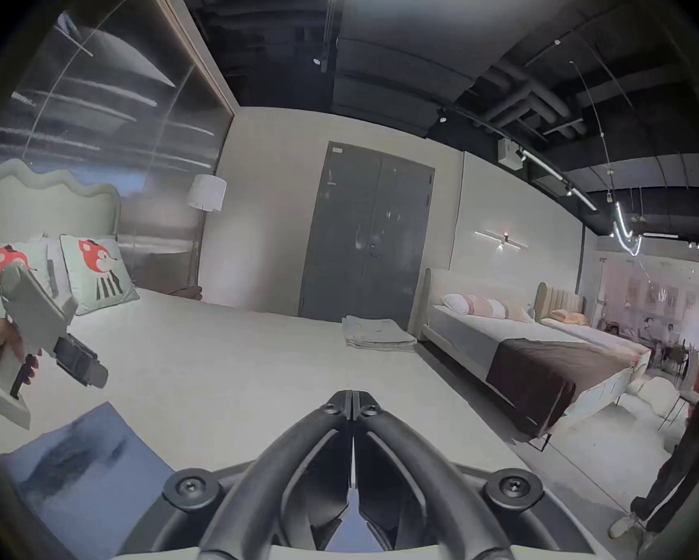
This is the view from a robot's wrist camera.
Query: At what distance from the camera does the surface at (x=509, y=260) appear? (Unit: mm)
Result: 3047 millimetres
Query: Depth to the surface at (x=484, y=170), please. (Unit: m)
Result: 2.876 metres
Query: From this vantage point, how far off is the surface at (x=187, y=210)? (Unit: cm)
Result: 206.7 centimetres
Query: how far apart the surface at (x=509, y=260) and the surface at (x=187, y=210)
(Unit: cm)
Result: 440.0 centimetres
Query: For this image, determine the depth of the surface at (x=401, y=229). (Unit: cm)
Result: 283.7 centimetres
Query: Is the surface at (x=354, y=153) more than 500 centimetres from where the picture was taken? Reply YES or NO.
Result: NO
